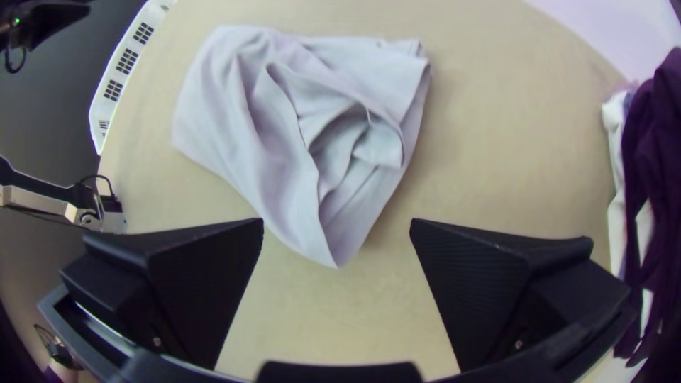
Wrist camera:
In this photo, of the point at [495, 87] and the point at [189, 201], the more distant one is the point at [189, 201].
Seen from the camera, the point at [416, 81] lies at a depth of 192 mm.
The point at [208, 267] appears at a camera distance of 61 mm.
